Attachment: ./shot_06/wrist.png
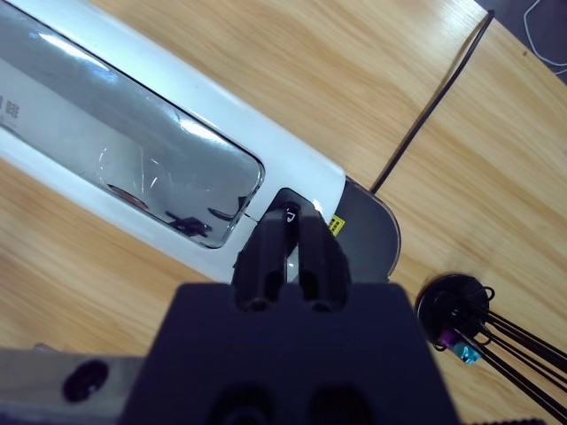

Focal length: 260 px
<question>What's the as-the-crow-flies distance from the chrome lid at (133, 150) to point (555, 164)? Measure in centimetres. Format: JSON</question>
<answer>{"estimate_cm": 51.8}</answer>
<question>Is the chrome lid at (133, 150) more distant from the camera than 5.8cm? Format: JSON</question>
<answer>{"estimate": true}</answer>
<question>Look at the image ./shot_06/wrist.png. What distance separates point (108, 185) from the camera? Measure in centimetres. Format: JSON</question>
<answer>{"estimate_cm": 12.0}</answer>
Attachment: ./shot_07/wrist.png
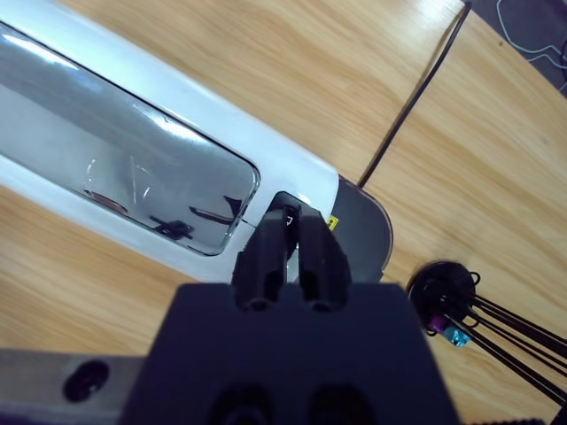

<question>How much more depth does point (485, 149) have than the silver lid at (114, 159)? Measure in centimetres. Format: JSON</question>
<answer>{"estimate_cm": 26.2}</answer>
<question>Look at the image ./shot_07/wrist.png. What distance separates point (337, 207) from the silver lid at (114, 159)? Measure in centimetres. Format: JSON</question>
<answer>{"estimate_cm": 13.0}</answer>
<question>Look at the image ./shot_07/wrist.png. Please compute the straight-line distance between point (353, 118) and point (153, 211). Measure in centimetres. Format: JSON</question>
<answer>{"estimate_cm": 29.6}</answer>
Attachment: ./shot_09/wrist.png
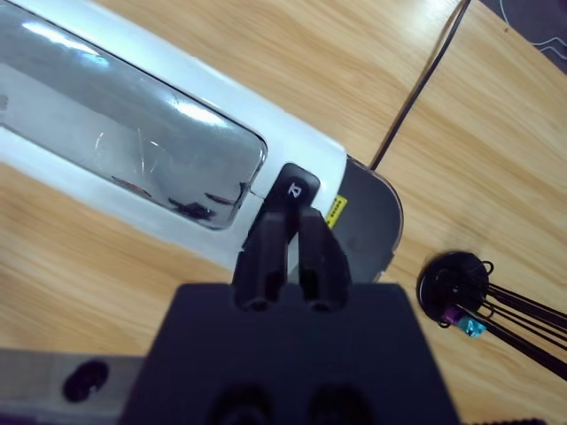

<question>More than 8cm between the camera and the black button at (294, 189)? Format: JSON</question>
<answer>{"estimate": true}</answer>
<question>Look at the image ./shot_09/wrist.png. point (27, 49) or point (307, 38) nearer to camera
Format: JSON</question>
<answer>{"estimate": "point (27, 49)"}</answer>
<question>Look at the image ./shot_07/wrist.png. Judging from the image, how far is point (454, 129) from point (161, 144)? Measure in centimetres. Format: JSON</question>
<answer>{"estimate_cm": 38.9}</answer>
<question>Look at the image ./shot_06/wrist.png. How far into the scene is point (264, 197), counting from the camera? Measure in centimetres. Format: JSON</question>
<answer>{"estimate_cm": 12.4}</answer>
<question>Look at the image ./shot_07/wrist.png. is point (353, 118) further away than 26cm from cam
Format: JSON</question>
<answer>{"estimate": true}</answer>
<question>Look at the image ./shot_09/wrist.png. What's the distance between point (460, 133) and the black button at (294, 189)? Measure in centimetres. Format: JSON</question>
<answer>{"estimate_cm": 34.8}</answer>
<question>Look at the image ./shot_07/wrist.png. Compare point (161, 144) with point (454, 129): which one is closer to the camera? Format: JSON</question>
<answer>{"estimate": "point (161, 144)"}</answer>
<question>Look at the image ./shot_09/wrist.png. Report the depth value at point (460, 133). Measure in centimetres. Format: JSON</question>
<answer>{"estimate_cm": 35.9}</answer>
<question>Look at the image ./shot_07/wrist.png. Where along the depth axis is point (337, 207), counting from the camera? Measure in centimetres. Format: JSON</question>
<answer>{"estimate_cm": 18.3}</answer>
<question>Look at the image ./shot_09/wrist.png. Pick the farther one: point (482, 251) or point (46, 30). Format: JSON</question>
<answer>{"estimate": "point (482, 251)"}</answer>
